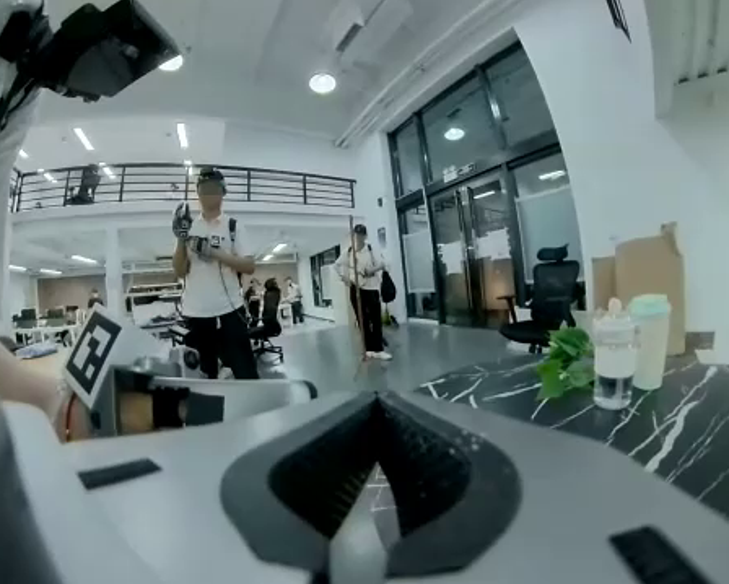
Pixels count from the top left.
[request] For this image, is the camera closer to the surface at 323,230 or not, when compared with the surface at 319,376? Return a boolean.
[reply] False
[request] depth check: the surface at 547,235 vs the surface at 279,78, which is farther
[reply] surface at 279,78
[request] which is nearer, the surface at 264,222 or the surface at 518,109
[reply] surface at 518,109
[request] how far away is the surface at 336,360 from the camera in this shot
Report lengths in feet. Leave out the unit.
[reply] 10.4
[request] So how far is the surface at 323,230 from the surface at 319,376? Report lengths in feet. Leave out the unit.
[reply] 12.0
